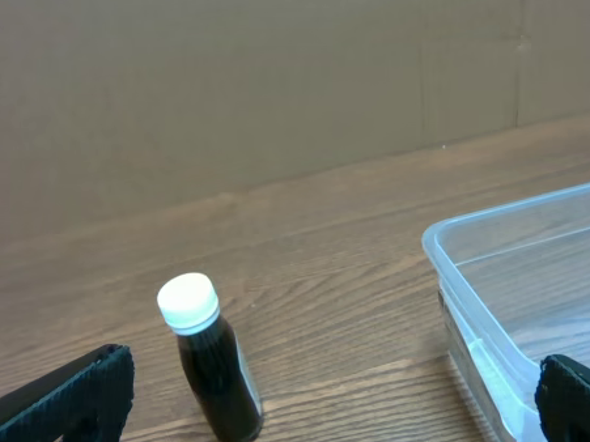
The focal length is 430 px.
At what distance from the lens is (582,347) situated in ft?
0.888

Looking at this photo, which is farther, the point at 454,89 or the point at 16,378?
the point at 454,89

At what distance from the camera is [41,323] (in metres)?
0.442

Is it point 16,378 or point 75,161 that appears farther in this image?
point 75,161

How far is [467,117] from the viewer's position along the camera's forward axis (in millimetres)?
598

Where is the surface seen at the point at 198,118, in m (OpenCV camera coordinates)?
(-0.125, -0.134, 0.568)

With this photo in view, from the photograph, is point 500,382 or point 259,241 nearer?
point 500,382

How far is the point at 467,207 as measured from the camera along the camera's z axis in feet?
1.487

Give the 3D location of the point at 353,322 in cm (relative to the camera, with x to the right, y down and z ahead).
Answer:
(4.8, 8.2, 34.2)

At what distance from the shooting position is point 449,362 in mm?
287

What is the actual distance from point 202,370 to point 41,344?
253 mm

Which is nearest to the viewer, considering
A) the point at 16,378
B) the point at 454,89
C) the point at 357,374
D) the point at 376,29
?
the point at 357,374

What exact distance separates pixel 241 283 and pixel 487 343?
0.276m

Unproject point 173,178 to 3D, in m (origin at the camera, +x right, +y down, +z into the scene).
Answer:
(-0.167, -0.059, 0.606)

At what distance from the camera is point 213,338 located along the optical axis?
9.37 inches

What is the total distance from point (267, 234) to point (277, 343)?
17.4 cm

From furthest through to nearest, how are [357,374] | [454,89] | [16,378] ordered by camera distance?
[454,89], [16,378], [357,374]

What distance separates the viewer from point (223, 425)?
260mm

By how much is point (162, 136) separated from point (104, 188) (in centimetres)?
11.4

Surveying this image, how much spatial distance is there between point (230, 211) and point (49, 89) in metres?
0.260

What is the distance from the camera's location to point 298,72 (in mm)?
550

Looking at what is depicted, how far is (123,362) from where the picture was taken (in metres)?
0.096

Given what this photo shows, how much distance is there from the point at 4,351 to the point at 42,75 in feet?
1.039
